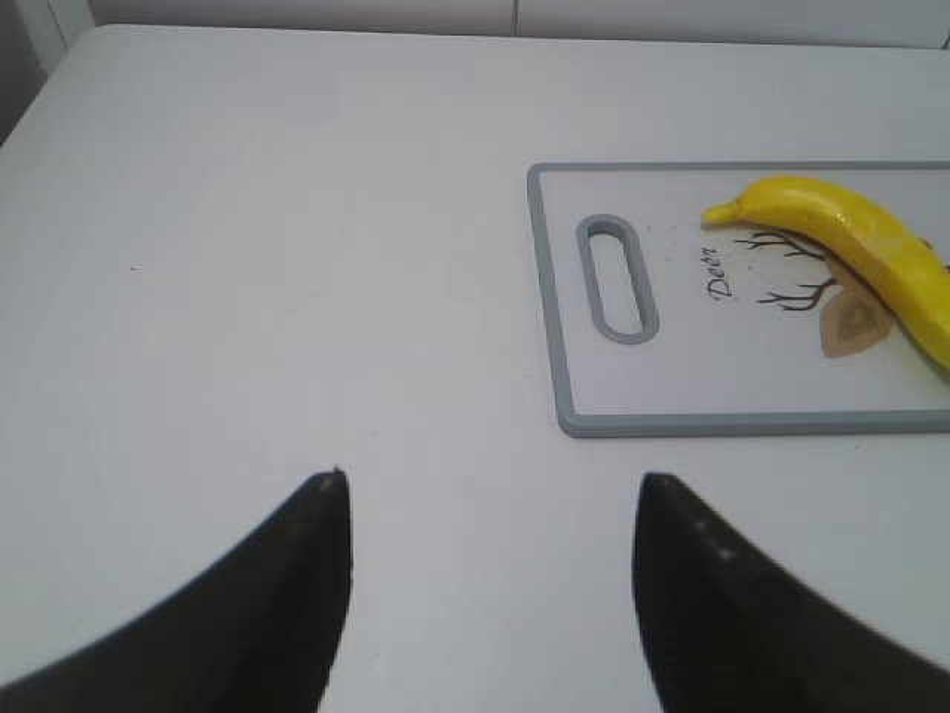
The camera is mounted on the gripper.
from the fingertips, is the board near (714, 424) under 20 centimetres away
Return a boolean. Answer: False
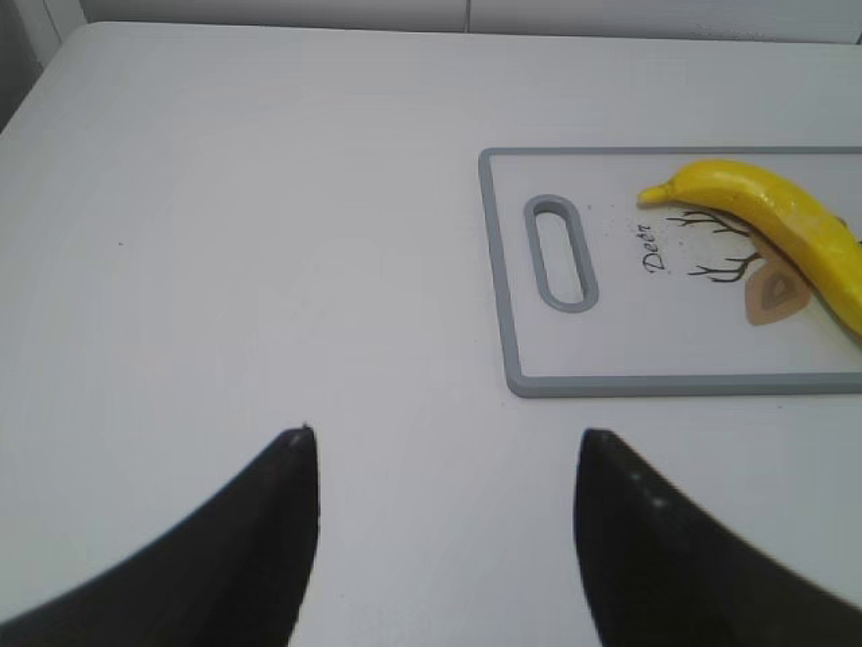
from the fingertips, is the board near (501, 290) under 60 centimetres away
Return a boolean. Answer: True
